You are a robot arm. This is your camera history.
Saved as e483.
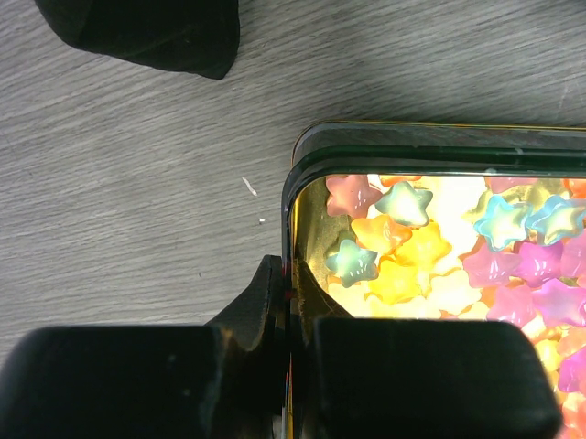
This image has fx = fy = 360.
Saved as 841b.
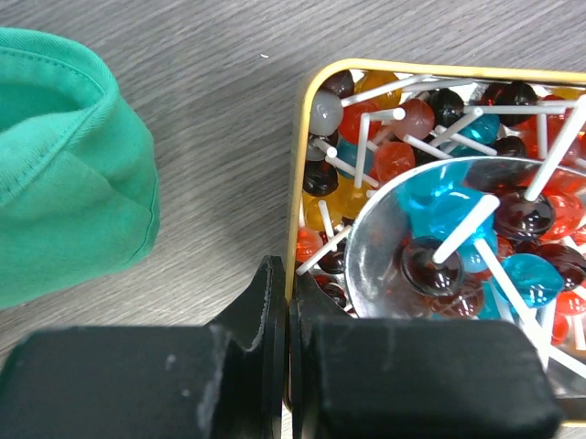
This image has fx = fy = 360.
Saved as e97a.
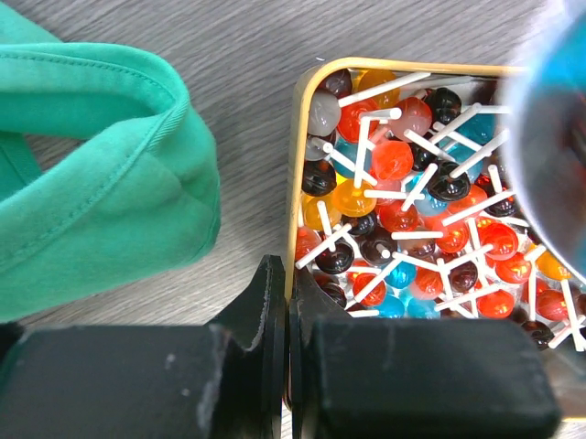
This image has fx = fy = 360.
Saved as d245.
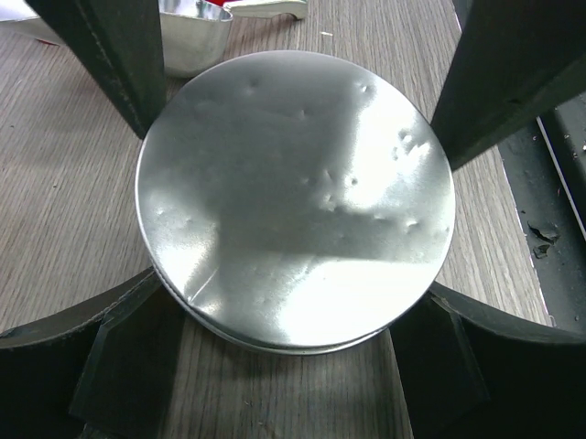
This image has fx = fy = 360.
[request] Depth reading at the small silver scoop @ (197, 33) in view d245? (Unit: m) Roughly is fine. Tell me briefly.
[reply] 0.18 metres, roughly.
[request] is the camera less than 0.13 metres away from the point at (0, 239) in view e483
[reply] No
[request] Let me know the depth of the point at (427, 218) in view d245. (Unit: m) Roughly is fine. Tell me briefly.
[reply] Approximately 0.09 metres.
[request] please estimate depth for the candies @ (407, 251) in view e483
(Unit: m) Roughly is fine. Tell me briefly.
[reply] 0.14 metres or so.
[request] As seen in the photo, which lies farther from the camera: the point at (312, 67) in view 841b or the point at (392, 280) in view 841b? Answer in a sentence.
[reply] The point at (312, 67) in view 841b sits farther back.
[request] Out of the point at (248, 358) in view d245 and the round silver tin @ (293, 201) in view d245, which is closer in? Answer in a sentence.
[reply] The closer one is the round silver tin @ (293, 201) in view d245.
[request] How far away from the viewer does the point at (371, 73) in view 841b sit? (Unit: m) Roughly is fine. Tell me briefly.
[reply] 0.13 metres from the camera.
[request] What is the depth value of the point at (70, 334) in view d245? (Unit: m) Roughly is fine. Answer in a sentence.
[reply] The depth is 0.07 metres.
